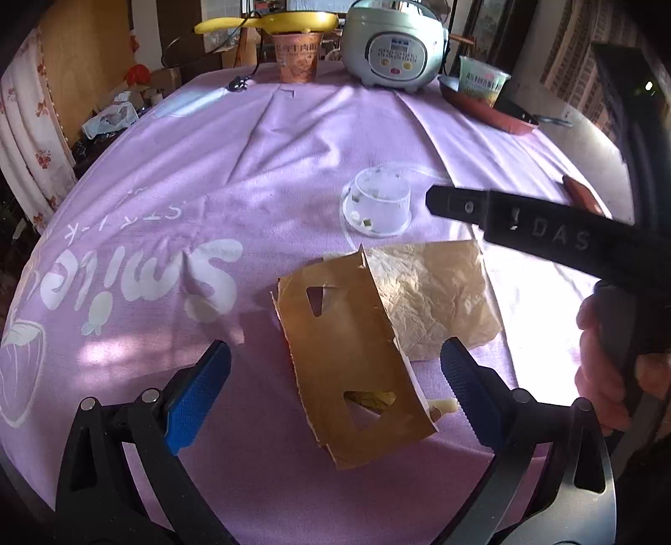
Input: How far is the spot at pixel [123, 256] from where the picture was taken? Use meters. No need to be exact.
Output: 0.16
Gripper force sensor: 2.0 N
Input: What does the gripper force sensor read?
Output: 2.0 N
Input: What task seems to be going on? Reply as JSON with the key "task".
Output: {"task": "picking up a piece of cardboard from the table with a gripper"}
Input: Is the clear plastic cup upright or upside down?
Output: upside down
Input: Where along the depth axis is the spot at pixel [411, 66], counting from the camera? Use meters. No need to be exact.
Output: 0.35
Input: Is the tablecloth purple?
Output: yes, it is
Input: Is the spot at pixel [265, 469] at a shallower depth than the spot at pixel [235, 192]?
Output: yes
